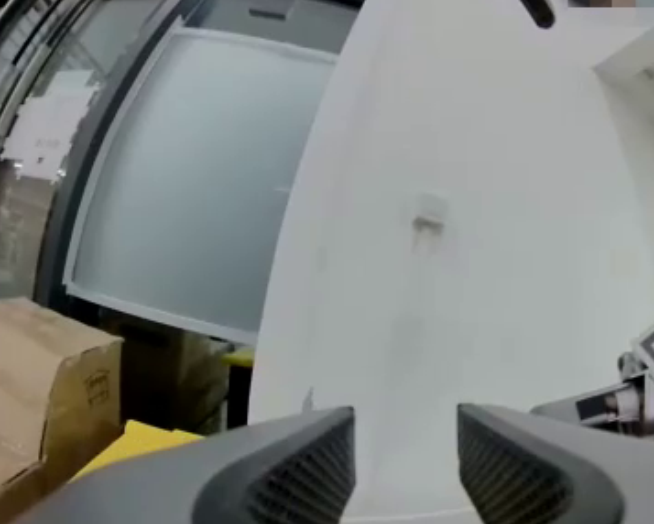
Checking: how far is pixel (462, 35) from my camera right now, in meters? About 0.780 m.
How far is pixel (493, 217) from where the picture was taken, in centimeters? About 71.9 cm.
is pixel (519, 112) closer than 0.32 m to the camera No.
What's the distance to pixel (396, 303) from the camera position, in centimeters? About 68.1 cm.
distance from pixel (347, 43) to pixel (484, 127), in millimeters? About 508 mm.
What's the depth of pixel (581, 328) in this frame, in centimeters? About 70.2 cm.
